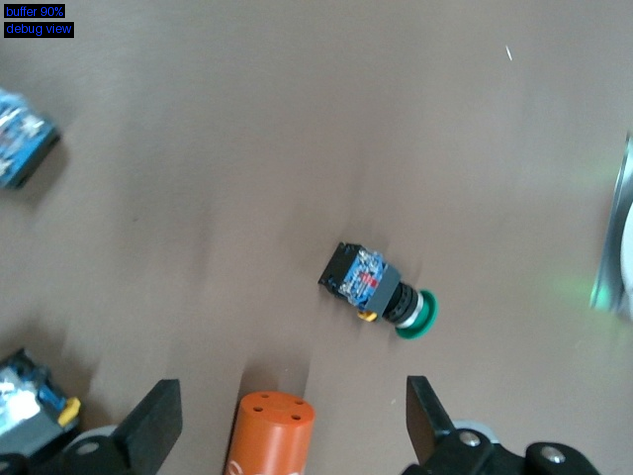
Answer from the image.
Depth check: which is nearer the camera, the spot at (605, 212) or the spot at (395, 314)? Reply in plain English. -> Comparing the spot at (605, 212) and the spot at (395, 314), the smaller distance from the camera belongs to the spot at (395, 314).
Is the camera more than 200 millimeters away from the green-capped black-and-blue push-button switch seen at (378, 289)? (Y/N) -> Y
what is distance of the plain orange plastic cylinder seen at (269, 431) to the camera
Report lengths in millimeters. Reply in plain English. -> The distance from the camera to the plain orange plastic cylinder seen at (269, 431) comes out to 208 millimeters.
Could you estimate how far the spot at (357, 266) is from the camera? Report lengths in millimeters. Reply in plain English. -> The image puts the spot at (357, 266) at a depth of 237 millimeters.
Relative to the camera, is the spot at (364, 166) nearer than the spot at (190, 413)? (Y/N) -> N
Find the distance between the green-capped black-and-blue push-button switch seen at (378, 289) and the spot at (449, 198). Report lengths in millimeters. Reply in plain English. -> Going straight from the green-capped black-and-blue push-button switch seen at (378, 289) to the spot at (449, 198) covers 110 millimeters.
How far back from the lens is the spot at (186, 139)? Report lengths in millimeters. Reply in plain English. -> The image puts the spot at (186, 139) at a depth of 211 millimeters.
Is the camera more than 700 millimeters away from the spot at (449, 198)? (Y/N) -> N
